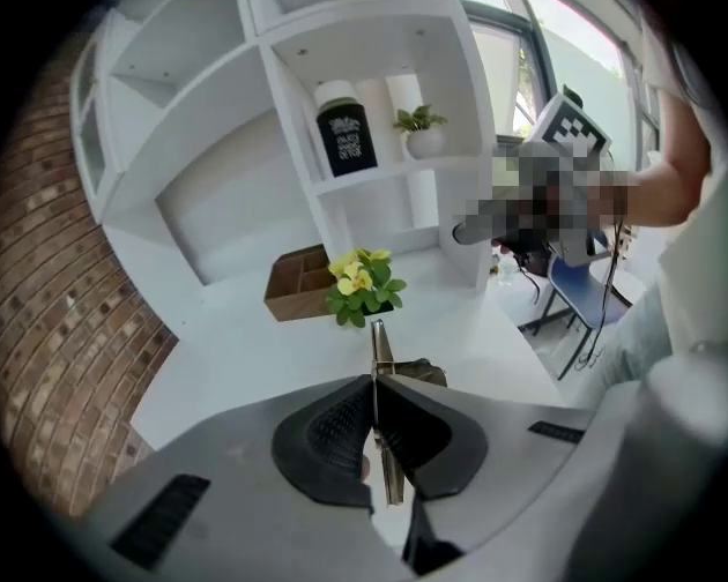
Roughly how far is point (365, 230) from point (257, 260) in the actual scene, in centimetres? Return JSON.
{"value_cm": 43.3}
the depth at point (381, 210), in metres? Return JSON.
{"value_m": 0.521}
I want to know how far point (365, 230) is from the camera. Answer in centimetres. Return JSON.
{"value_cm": 55.0}
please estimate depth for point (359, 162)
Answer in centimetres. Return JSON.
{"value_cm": 23.5}
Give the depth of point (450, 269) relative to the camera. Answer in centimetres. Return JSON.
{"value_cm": 39.9}
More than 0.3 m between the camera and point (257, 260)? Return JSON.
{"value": true}
